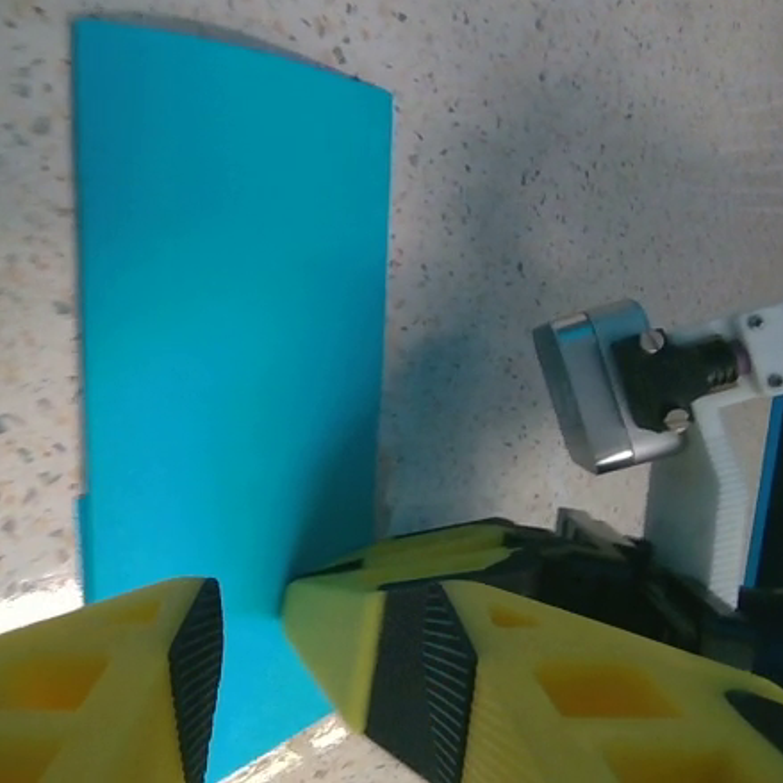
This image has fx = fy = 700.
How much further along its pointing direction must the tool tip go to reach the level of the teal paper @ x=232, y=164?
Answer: About 9.8cm.
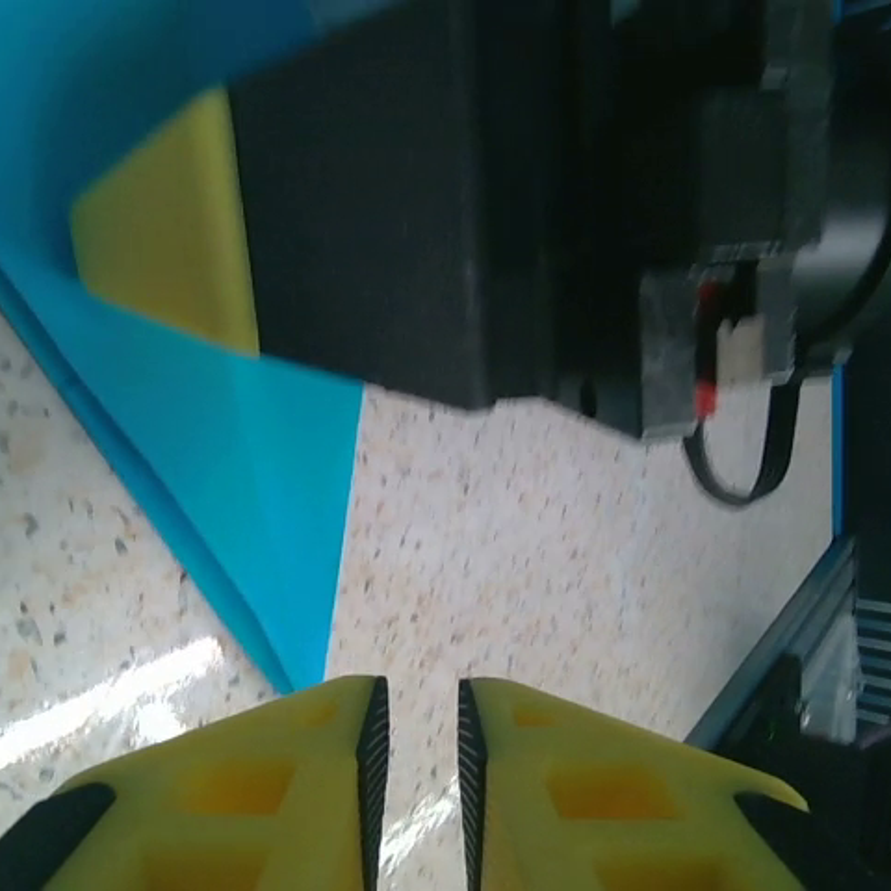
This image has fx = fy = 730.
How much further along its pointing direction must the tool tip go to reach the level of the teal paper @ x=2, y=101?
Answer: About 6.1cm.
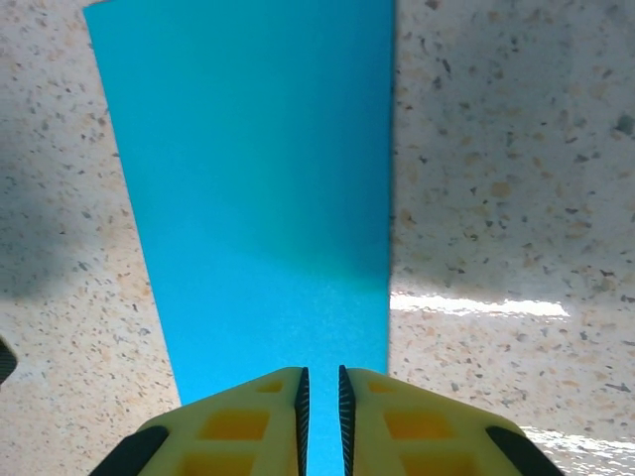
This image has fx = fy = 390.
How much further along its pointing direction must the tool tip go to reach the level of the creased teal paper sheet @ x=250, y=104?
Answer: About 4.8cm.
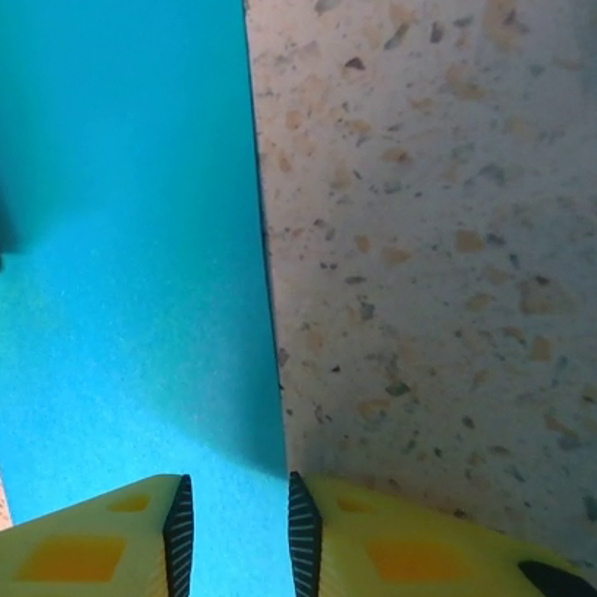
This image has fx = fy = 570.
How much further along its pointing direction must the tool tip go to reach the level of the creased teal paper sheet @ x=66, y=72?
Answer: About 3.5cm.
